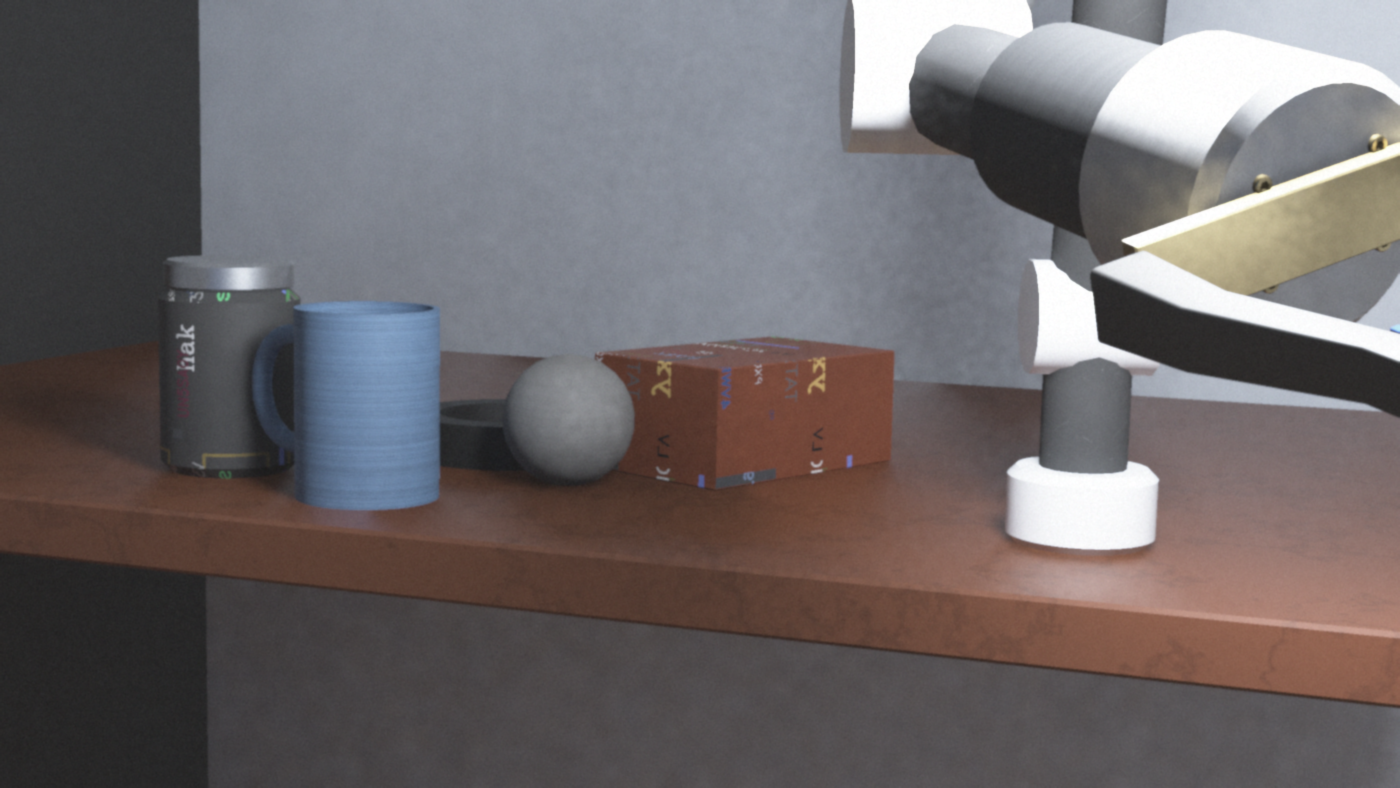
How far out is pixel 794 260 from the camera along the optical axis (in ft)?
4.983

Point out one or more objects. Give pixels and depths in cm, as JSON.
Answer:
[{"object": "jar", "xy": [219, 363], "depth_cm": 99.9}, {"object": "ball", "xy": [568, 420], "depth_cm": 97.7}]

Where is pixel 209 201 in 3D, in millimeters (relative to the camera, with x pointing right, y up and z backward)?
(-423, 166, -1687)

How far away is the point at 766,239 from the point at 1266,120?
106.9cm

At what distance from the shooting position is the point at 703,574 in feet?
2.753

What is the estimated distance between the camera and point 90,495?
3.149 ft

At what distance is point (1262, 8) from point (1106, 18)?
60.9cm

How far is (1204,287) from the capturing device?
1.405 ft

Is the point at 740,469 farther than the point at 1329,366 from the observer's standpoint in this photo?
Yes

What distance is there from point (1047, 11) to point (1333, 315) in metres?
0.985

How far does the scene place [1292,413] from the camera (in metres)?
1.347

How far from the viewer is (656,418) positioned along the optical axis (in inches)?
40.70

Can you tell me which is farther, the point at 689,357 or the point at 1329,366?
the point at 689,357

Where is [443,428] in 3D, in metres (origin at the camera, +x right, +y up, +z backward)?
(-0.139, -0.019, -1.059)

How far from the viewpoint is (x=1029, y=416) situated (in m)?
1.304

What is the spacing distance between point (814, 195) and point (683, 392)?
521mm

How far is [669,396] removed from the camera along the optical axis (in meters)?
1.026

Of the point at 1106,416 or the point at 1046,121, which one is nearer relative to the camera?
the point at 1046,121
